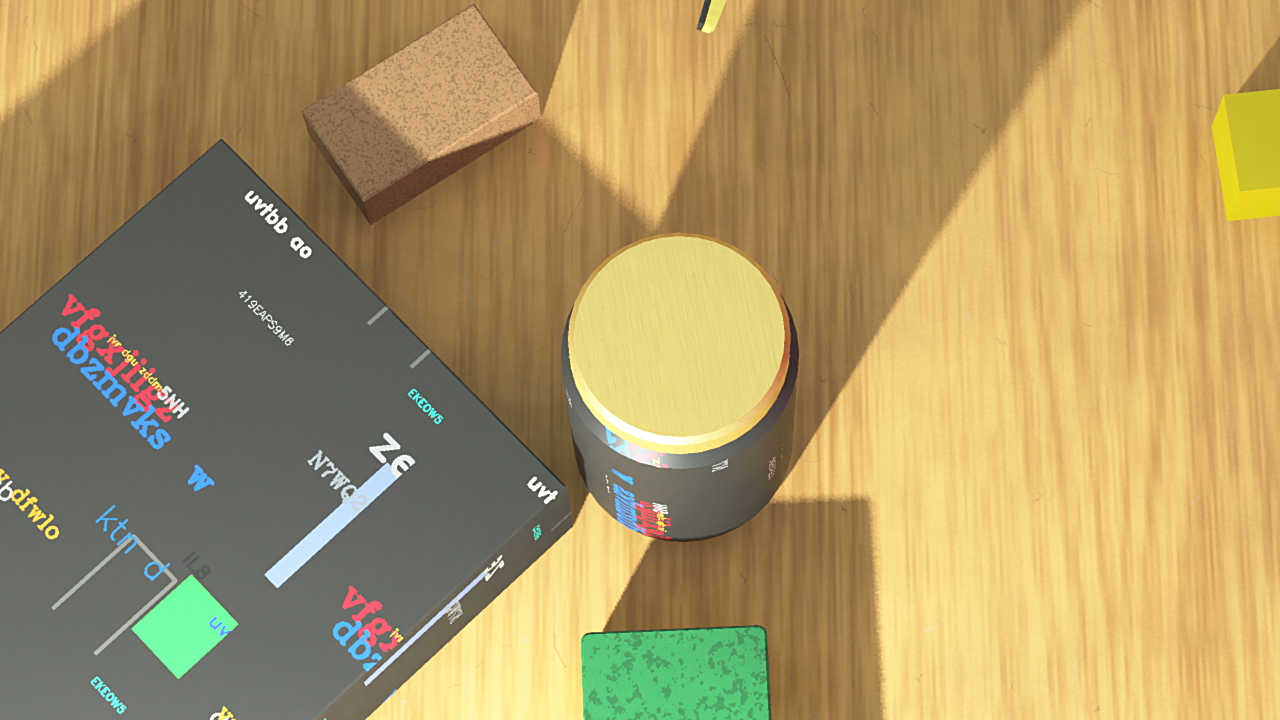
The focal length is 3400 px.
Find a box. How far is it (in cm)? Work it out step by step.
Location: (422, 114)
Edge pixels: (333, 169), (511, 58)
Size in the image = √((511 - 333)² + (169 - 58)²) = 210 px
Physical size ≈ 7.8 cm
Depth = focal length · physical size / size in the image = 3400 · 7.8 / 210 = 126.3 cm
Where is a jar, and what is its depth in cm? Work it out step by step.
Location: (681, 386)
Edge pixels: (564, 387), (796, 387)
Size in the image = 796 - 564 = 232 px
Physical size ≈ 7.8 cm
Depth = focal length · physical size / size in the image = 3400 · 7.8 / 232 = 114.3 cm
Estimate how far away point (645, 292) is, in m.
1.13
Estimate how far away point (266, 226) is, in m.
1.21
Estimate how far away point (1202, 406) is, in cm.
124.4
